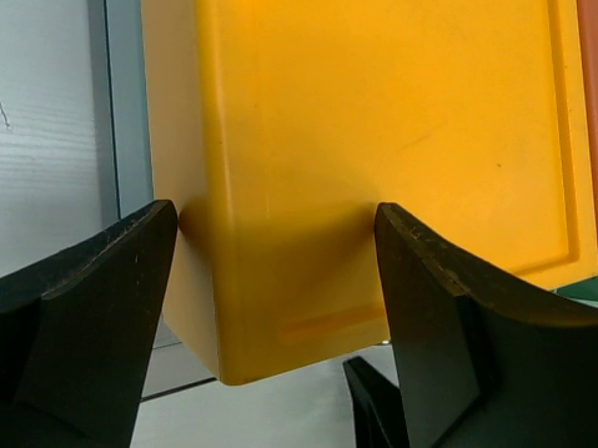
If we only count the gripper's forward direction, how far is the yellow box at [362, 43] from the fingertips? Answer: Around 38 mm to go.
Do we move right or left to line up with the yellow box? Answer: Right, judging by the image.
